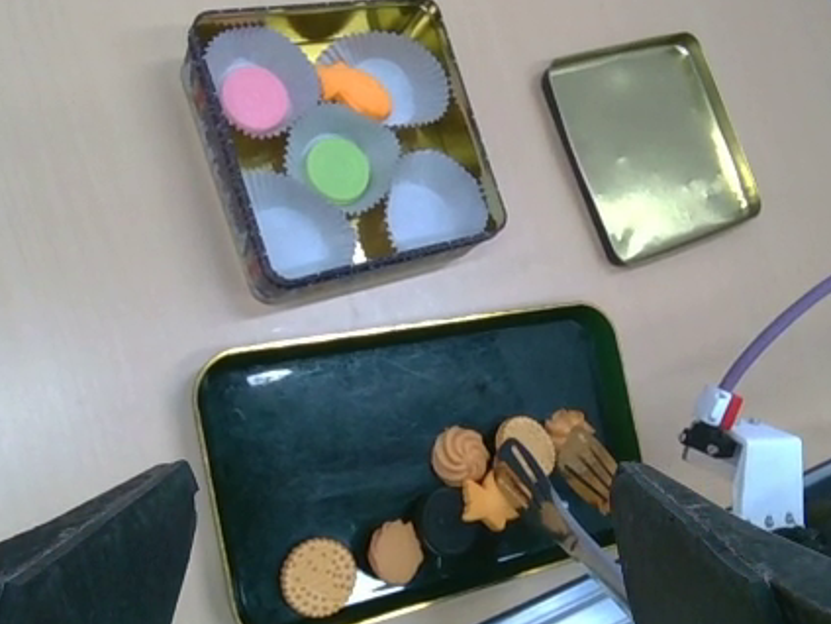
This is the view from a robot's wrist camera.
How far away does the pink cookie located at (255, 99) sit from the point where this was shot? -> The pink cookie located at (255, 99) sits about 49.3 cm away.
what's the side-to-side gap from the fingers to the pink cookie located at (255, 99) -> Maybe 10.7 cm to the left.
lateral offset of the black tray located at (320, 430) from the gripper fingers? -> It comes to 6.6 cm to the left.
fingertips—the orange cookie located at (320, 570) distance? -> 34.5 cm in a straight line.
